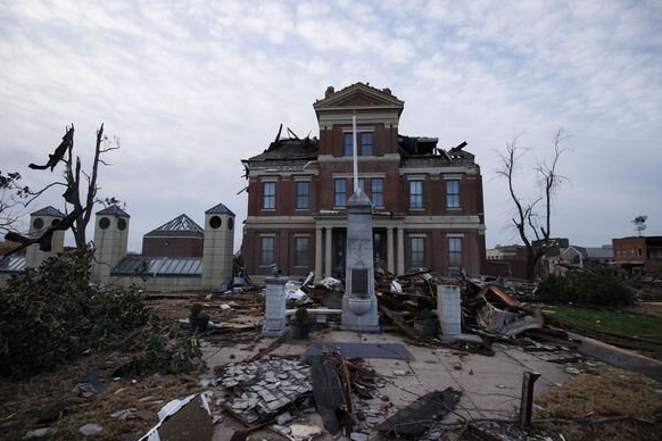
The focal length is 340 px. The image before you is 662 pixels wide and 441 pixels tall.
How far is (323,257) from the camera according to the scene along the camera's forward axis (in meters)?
23.7

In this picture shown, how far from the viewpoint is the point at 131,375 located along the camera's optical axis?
5.90 meters

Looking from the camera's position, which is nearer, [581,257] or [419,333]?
[419,333]

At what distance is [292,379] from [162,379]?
2249 mm

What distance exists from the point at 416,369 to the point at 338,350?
1.79 meters

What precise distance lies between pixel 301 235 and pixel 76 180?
1358cm

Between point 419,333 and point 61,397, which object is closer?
point 61,397

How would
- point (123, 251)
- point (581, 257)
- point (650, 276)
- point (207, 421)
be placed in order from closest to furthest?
1. point (207, 421)
2. point (123, 251)
3. point (650, 276)
4. point (581, 257)

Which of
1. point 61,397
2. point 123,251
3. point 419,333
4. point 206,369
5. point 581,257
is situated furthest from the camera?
point 581,257

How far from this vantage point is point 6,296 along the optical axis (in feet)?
19.6

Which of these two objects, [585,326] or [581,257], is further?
[581,257]

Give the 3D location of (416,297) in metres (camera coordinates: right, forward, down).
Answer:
(2.71, 10.89, 2.41)

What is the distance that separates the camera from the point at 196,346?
257 inches

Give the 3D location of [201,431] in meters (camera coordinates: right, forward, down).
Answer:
(-1.39, 3.71, 2.27)

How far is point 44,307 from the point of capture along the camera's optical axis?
606 cm

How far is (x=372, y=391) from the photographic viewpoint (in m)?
5.31

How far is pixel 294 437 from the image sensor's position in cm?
397

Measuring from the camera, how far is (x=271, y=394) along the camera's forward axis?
478 cm

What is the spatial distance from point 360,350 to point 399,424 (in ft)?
11.7

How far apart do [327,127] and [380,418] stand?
886 inches

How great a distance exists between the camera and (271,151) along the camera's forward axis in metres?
28.4

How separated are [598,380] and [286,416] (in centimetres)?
554

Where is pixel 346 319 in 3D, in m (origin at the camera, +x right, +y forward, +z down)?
(0.46, 10.16, 2.92)
